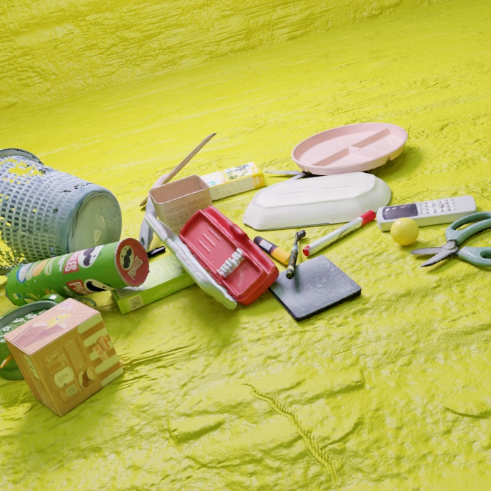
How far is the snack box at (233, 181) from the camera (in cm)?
127.8
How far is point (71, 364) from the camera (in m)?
0.722
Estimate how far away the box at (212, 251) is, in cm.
88.9
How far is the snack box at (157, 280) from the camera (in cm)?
96.4
